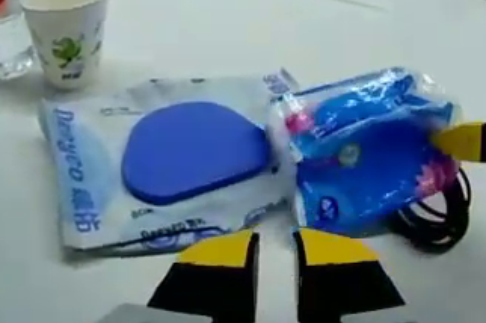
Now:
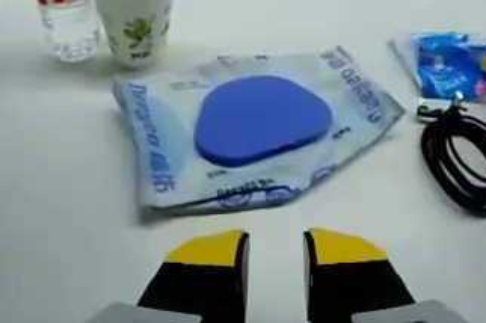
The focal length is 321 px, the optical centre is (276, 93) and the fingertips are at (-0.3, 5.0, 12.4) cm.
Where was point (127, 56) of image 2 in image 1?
[58, 77]
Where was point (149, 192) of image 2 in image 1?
[71, 232]
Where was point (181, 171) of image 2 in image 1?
[106, 209]
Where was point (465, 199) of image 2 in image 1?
[414, 234]
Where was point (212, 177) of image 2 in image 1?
[137, 216]
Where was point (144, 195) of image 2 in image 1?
[66, 235]
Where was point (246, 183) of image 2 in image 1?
[173, 224]
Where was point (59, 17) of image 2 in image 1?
out of view
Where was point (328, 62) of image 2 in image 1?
[270, 87]
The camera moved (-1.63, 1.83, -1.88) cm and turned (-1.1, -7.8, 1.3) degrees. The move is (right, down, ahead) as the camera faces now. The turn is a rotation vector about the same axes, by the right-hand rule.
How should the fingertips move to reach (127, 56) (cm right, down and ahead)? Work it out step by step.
In image 1: (58, 77)
Lens distortion: too large to triangulate
Depth by eye ~ 25.3 cm
Right of the camera ~ -12.8 cm
Down from the camera ~ -3.2 cm
From the fingertips = (right, down, depth) - fingertips = (-12.8, -3.2, 25.3) - (-0.3, 5.0, 12.4) = (-12.5, -8.2, 12.9) cm
Between the fingers? no
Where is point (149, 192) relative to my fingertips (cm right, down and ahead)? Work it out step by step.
In image 1: (71, 232)
Lens distortion: too large to triangulate
Depth by eye ~ 17.3 cm
Right of the camera ~ -7.5 cm
Down from the camera ~ 5.8 cm
From the fingertips = (right, down, depth) - fingertips = (-7.5, 5.8, 17.3) - (-0.3, 5.0, 12.4) = (-7.2, 0.8, 4.9) cm
Between the fingers? no
